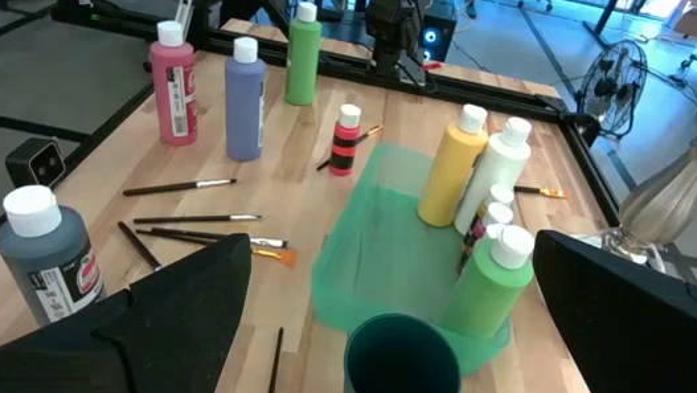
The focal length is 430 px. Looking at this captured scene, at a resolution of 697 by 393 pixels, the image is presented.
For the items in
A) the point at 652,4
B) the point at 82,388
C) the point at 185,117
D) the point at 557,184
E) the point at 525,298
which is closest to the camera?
the point at 82,388

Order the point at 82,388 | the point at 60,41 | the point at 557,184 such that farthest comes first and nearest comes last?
the point at 60,41 → the point at 557,184 → the point at 82,388

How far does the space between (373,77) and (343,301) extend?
1.787ft

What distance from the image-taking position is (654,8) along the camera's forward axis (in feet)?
14.690

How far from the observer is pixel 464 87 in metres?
0.867

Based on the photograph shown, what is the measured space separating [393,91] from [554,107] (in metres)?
0.331

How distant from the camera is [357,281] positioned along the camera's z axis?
47.6cm

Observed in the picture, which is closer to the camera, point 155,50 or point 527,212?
point 155,50

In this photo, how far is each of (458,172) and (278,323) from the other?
0.835 feet

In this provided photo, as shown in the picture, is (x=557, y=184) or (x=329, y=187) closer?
(x=329, y=187)

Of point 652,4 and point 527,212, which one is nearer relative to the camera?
point 527,212

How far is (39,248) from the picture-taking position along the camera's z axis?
284mm

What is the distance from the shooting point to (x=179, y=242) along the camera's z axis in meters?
0.478

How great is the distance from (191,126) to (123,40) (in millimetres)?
2584

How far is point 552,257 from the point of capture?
3.86 inches

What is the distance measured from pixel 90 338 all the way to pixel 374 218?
1.637 feet

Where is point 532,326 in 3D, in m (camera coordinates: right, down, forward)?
(0.202, 0.142, 0.466)

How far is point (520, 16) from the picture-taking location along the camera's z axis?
14.402 ft

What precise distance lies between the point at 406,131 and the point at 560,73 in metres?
3.193

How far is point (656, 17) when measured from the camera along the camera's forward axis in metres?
4.530

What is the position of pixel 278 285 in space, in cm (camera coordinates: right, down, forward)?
(-7.3, 9.3, 45.7)

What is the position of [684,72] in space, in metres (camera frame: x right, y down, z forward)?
(3.105, -1.146, 3.766)

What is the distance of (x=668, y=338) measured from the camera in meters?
0.066
